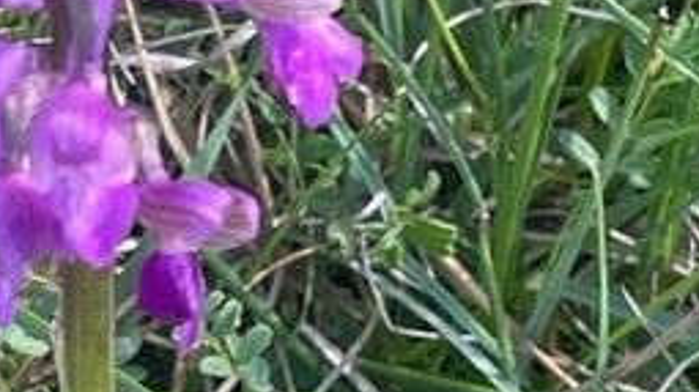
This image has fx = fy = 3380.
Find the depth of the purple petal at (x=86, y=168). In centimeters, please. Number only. 28.8
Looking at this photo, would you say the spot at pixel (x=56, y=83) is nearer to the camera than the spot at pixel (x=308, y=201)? Yes.
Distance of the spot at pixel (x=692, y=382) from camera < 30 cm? No.
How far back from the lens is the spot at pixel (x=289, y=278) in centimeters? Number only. 42.2
